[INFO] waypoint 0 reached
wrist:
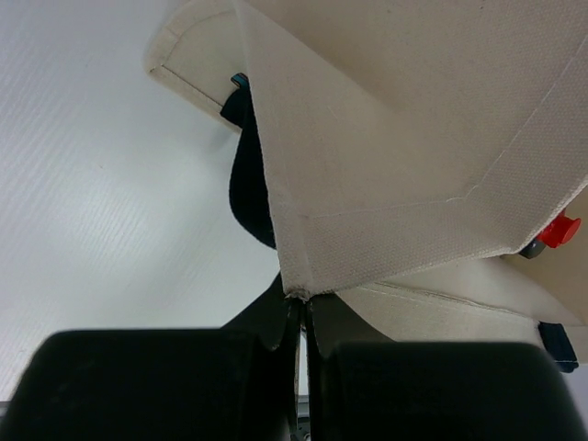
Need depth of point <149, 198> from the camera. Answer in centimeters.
about 27.8 cm
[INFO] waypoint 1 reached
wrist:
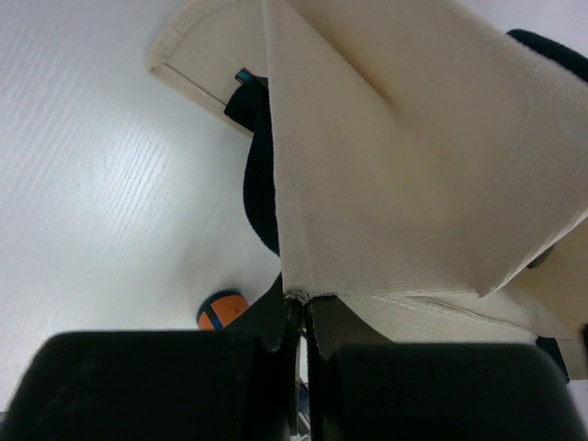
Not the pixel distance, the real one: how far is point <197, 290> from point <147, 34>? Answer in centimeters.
about 22.4 cm
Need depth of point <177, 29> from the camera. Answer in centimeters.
about 21.4 cm
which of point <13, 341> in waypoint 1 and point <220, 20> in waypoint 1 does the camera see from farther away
point <13, 341> in waypoint 1
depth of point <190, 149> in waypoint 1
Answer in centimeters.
about 26.8 cm
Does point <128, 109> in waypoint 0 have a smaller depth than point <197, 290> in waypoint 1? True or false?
true
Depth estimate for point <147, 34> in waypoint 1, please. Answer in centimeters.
about 21.2 cm
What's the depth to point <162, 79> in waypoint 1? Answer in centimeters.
about 22.8 cm
